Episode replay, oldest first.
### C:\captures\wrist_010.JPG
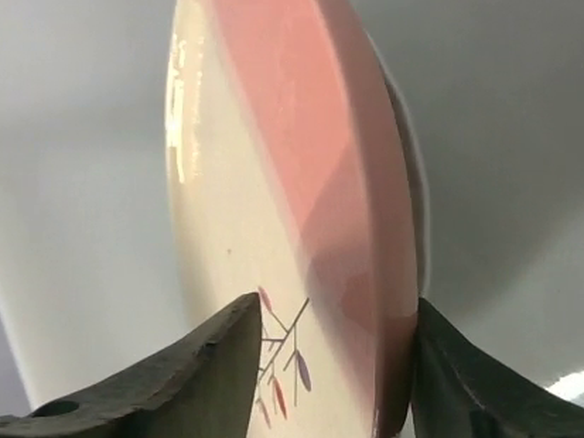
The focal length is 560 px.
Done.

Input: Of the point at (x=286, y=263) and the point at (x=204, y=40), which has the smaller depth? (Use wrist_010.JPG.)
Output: Of the two, the point at (x=286, y=263) and the point at (x=204, y=40), the one nearest the camera is the point at (x=286, y=263).
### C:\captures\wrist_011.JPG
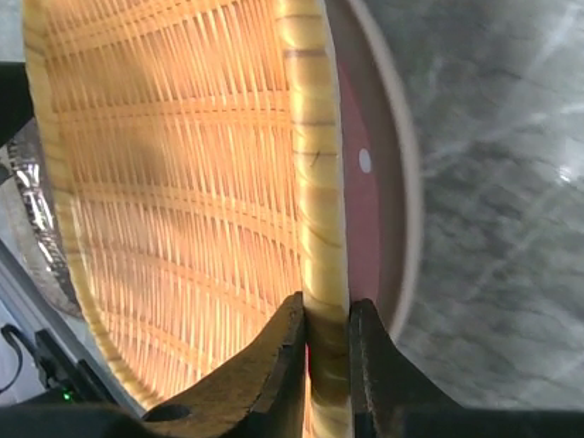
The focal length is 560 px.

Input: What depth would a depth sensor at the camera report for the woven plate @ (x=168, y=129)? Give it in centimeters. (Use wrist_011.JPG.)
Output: Measured from the camera, the woven plate @ (x=168, y=129) is 21.3 centimetres away.
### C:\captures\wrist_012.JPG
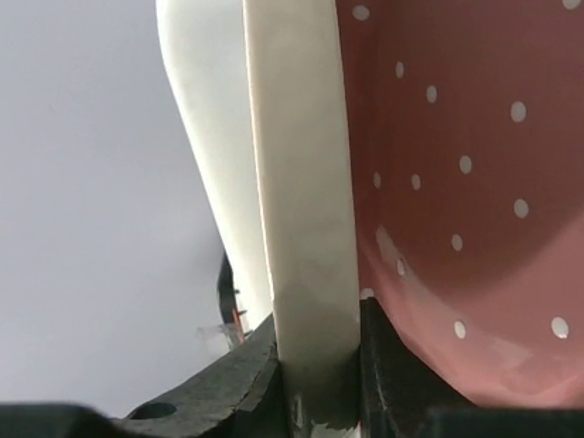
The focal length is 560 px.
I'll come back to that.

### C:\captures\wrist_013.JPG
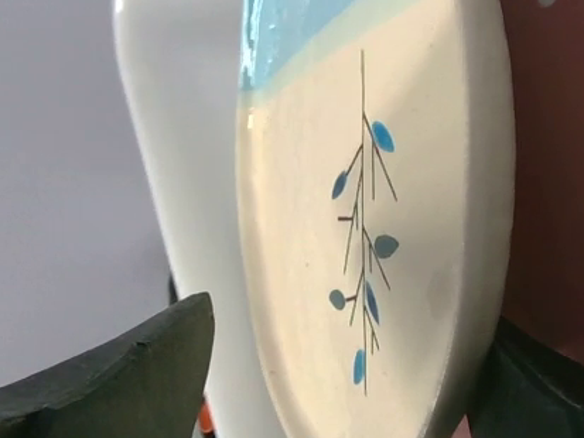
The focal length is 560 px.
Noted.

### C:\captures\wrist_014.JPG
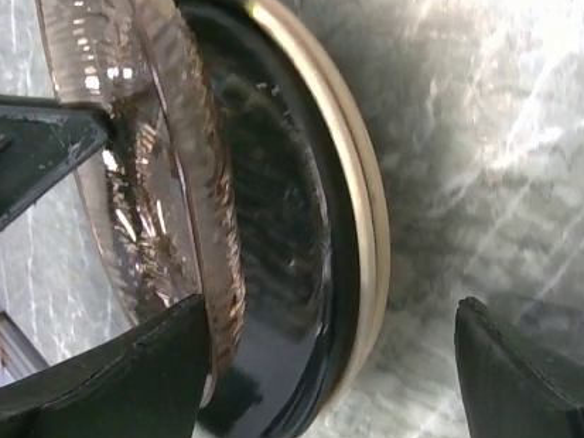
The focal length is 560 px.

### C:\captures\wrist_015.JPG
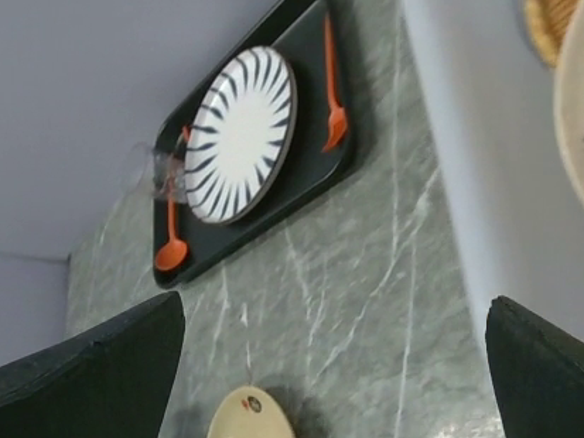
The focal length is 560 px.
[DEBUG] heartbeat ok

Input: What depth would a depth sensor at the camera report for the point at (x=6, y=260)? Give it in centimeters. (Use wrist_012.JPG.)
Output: The image puts the point at (x=6, y=260) at a depth of 61.0 centimetres.
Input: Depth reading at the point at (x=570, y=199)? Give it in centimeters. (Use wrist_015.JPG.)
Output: The point at (x=570, y=199) is at a depth of 25.7 centimetres.
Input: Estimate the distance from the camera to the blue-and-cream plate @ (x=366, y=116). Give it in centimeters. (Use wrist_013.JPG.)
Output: The distance from the camera to the blue-and-cream plate @ (x=366, y=116) is 14.7 centimetres.
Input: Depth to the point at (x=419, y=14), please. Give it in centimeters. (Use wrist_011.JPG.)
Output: The point at (x=419, y=14) appears at a camera distance of 16.0 centimetres.
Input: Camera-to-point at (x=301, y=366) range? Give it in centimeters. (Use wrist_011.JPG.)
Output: The point at (x=301, y=366) sits 11.4 centimetres from the camera.
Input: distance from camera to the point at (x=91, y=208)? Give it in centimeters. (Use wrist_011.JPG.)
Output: The camera sees the point at (x=91, y=208) at a depth of 26.8 centimetres.
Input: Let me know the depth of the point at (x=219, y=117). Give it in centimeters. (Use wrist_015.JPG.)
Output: From the lens, the point at (x=219, y=117) is about 67.8 centimetres away.
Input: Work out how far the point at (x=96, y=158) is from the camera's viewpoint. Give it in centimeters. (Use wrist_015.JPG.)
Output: The point at (x=96, y=158) appears at a camera distance of 81.9 centimetres.
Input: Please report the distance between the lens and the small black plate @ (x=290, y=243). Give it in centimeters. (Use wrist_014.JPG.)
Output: The small black plate @ (x=290, y=243) sits 15.0 centimetres from the camera.
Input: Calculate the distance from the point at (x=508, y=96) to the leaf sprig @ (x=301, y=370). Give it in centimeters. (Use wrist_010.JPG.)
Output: The estimated distance from the leaf sprig @ (x=301, y=370) to the point at (x=508, y=96) is 11.3 centimetres.
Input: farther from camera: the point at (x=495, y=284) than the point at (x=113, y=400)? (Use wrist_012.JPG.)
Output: no
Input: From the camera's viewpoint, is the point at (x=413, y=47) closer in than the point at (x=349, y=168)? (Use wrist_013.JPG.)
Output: yes
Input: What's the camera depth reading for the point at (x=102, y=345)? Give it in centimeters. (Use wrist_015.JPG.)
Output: From where the picture was taken, the point at (x=102, y=345) is about 10.7 centimetres away.
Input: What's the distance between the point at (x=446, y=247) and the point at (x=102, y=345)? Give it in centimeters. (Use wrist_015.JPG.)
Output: A string stretched from the point at (x=446, y=247) to the point at (x=102, y=345) would measure 31.4 centimetres.
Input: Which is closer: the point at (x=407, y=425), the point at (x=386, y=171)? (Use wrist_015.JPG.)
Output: Comparing the point at (x=407, y=425) and the point at (x=386, y=171), the smaller distance from the camera belongs to the point at (x=407, y=425).
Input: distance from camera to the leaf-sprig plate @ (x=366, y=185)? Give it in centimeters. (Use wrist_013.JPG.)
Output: As far as I can tell, the leaf-sprig plate @ (x=366, y=185) is 15.0 centimetres from the camera.
